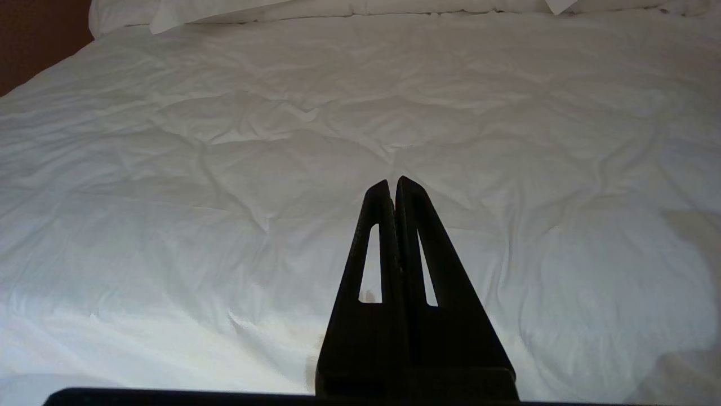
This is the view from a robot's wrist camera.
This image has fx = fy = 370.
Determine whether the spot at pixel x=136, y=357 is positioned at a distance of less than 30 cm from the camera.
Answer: No.
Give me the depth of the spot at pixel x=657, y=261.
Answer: Roughly 41.2 cm.
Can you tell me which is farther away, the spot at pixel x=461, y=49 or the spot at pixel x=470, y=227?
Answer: The spot at pixel x=461, y=49.
